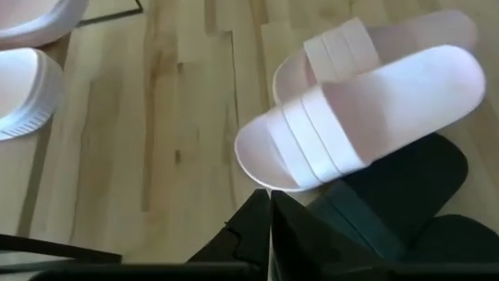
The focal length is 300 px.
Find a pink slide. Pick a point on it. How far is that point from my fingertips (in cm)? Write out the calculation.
Where the fingertips would meet: pixel (269, 202), depth ≈ 11.0 cm
Pink slide: pixel (311, 128), depth ≈ 29.6 cm
Forward = object depth - fingertip depth = 29.6 - 11.0 = 18.6 cm
Right of the fingertips ≈ 5.9 cm
Down from the fingertips ≈ -4.1 cm
Straight-line distance = sqrt(forward^2 + right^2 + down^2) = sqrt(18.6^2 + 5.9^2 + (-4.1)^2) = 19.9 cm
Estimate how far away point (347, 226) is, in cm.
29.4
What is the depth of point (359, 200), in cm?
30.9
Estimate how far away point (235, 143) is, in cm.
35.9
